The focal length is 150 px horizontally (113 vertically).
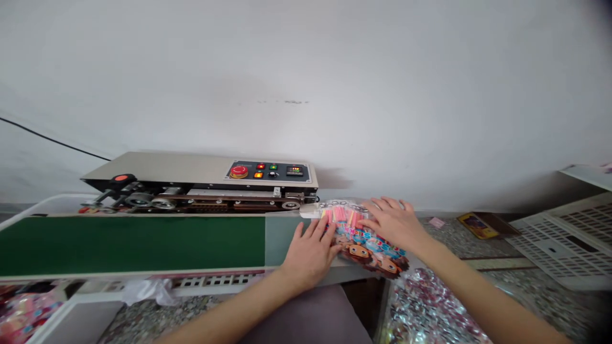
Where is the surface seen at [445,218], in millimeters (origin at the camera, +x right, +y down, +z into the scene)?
(1118, 488, 1152)

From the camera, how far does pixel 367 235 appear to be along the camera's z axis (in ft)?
1.095

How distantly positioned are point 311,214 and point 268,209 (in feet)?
0.390

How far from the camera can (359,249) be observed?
12.31 inches

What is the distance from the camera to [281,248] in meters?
0.330

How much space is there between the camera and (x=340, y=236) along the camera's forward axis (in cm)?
34.5

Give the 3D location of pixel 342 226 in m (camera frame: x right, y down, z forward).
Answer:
(0.099, 0.175, 0.358)

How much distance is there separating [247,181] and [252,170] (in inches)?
2.37

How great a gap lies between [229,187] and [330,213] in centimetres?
27.4

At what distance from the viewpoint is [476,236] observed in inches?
41.13

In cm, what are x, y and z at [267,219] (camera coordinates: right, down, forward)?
(-8.5, 16.2, 37.8)

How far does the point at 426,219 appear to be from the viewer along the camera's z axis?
1.089 meters

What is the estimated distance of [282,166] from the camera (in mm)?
454

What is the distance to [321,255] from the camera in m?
0.272

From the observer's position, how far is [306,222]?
0.379 meters

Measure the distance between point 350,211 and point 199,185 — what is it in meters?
0.398

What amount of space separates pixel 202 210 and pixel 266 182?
0.663 ft
